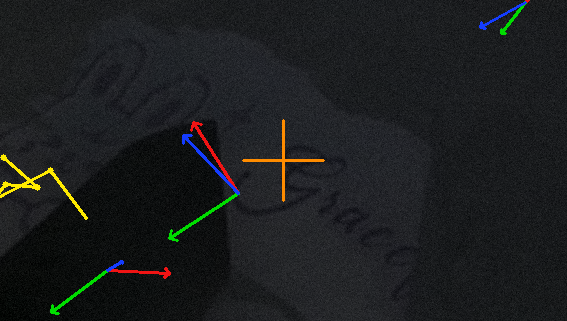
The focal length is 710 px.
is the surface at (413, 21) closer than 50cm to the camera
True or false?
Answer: true
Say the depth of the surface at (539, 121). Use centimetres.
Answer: Maybe 18.6cm.
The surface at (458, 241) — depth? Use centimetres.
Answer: About 17.9cm from the camera.
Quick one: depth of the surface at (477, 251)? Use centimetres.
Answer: 17.5cm, roughly.
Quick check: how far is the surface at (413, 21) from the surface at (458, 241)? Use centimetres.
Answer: The distance is about 8.3cm.
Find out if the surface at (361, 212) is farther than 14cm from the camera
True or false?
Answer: true
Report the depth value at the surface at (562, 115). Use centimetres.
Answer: Looks like 18.5cm.
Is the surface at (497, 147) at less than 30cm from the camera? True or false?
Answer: true
